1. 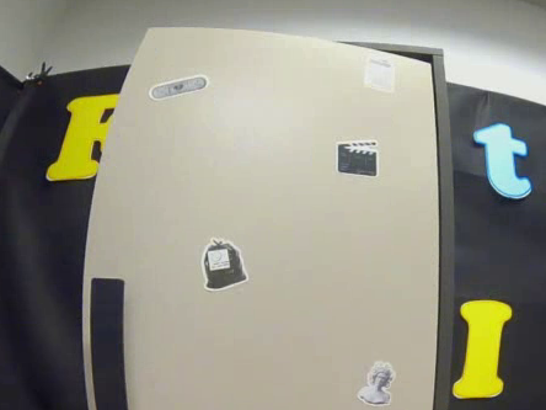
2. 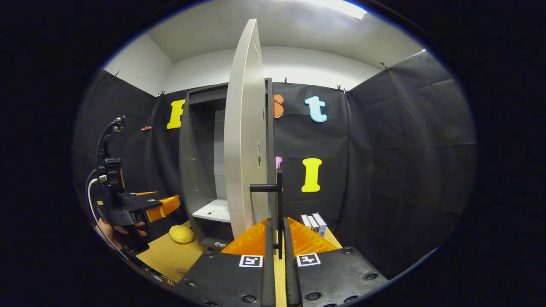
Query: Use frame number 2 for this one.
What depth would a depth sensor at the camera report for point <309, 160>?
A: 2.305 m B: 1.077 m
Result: B
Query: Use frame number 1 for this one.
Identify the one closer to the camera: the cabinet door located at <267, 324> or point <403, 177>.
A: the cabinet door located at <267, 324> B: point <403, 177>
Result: A
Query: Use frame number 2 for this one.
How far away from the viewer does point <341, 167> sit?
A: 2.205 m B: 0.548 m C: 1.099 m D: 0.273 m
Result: C
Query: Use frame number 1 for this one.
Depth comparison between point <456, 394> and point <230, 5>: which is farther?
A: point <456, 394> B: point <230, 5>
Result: B
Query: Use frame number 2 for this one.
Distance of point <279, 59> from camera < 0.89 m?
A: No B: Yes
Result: A
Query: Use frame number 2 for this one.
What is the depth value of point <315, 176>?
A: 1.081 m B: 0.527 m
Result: A
